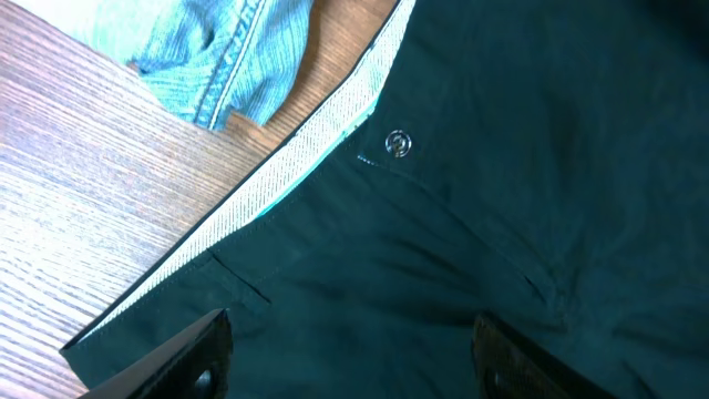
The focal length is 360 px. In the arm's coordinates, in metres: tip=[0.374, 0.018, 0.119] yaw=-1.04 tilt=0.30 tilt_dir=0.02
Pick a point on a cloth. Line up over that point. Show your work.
Cloth: pixel (505, 201)
Where the gripper would land: (322, 217)
Offset right in the image ≈ 0.115 m
Offset up in the image ≈ 0.009 m
Image right, in the arm's axes = (cos(yaw), sin(yaw)) = (cos(-1.04), sin(-1.04)) = (0.506, -0.862)
Image up, in the arm's axes = (-sin(yaw), cos(yaw)) = (0.862, 0.506)
Move = offset right × image right + offset up × image up = 0.115 × (0.506, -0.862) + 0.009 × (0.862, 0.506) = (0.066, -0.095) m
Goal = tip + move = (0.374, 0.018) + (0.066, -0.095) = (0.440, -0.077) m
Distance to move = √(0.066² + (-0.095)²) = 0.116 m
Lined up already (within 0.02 m)? 0.116 ≥ 0.02, so no
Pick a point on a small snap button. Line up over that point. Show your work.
Small snap button: pixel (397, 139)
Where the gripper would land: (322, 217)
Offset right in the image ≈ 0.043 m
Offset up in the image ≈ 0.046 m
Image right, in the arm's axes = (cos(yaw), sin(yaw)) = (cos(-1.04), sin(-1.04)) = (0.506, -0.862)
Image up, in the arm's axes = (-sin(yaw), cos(yaw)) = (0.862, 0.506)
Move = offset right × image right + offset up × image up = 0.043 × (0.506, -0.862) + 0.046 × (0.862, 0.506) = (0.061, -0.014) m
Goal = tip + move = (0.374, 0.018) + (0.061, -0.014) = (0.435, 0.004) m
Distance to move = √(0.061² + (-0.014)²) = 0.063 m
Lined up already (within 0.02 m)? 0.063 ≥ 0.02, so no
